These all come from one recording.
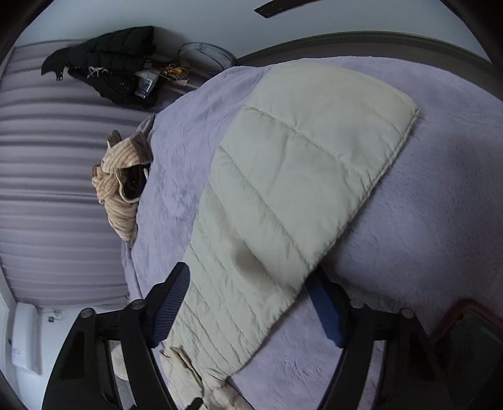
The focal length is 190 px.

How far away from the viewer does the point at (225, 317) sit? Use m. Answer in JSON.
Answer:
{"value_m": 0.178}
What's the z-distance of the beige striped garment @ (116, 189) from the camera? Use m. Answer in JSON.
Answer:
{"value_m": 0.690}
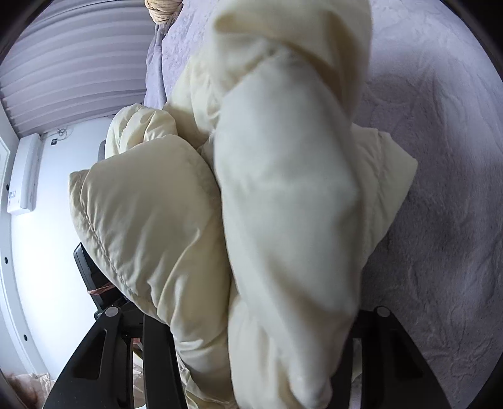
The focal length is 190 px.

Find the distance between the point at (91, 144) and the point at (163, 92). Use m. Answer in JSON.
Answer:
{"value_m": 1.891}
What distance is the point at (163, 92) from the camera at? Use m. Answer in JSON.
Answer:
{"value_m": 0.448}
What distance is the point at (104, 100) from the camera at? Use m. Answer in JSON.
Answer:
{"value_m": 1.391}
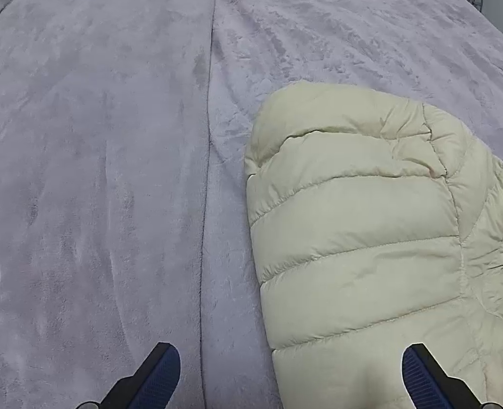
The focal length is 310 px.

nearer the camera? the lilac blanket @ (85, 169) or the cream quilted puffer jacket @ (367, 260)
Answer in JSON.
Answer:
{"value": "cream quilted puffer jacket"}
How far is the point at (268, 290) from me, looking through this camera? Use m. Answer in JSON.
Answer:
{"value_m": 0.198}
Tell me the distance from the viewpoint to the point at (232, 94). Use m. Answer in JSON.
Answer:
{"value_m": 0.322}
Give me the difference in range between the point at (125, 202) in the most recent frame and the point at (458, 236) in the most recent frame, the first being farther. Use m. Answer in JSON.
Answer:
{"value_m": 0.084}
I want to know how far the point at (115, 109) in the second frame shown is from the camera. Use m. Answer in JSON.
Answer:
{"value_m": 1.614}
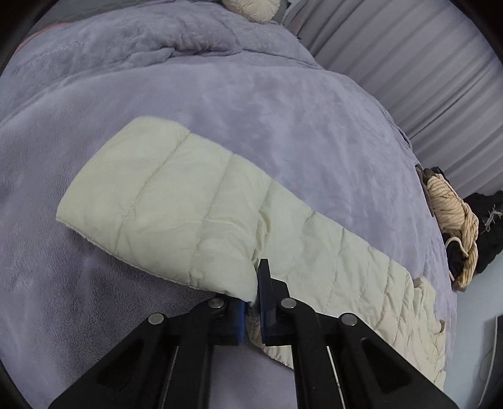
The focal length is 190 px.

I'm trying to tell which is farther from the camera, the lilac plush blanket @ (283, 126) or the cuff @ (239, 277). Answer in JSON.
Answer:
{"value": "lilac plush blanket"}
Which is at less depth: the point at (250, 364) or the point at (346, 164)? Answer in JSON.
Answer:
{"value": "point at (250, 364)"}
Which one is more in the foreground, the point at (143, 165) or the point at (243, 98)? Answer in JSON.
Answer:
{"value": "point at (143, 165)"}
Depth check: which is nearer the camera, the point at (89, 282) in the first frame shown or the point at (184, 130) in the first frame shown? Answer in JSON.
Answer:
{"value": "point at (184, 130) in the first frame shown"}
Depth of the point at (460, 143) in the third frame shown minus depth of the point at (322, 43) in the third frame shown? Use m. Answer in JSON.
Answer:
{"value_m": -0.187}
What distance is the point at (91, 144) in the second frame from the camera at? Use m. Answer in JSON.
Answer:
{"value_m": 1.531}
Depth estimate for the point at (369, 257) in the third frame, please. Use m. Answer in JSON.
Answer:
{"value_m": 0.173}
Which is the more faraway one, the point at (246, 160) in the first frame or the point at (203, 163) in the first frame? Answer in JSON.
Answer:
{"value": "point at (203, 163) in the first frame"}
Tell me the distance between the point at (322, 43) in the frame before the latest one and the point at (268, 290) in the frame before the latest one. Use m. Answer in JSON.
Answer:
{"value_m": 0.352}
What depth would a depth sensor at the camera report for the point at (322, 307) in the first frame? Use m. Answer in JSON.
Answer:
{"value_m": 0.076}
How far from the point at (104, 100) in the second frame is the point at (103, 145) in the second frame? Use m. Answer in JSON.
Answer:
{"value_m": 0.550}
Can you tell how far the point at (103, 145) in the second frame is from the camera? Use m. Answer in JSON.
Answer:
{"value_m": 1.466}
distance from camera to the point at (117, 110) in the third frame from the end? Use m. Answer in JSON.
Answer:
{"value_m": 1.655}
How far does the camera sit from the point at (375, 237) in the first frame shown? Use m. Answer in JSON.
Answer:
{"value_m": 0.091}
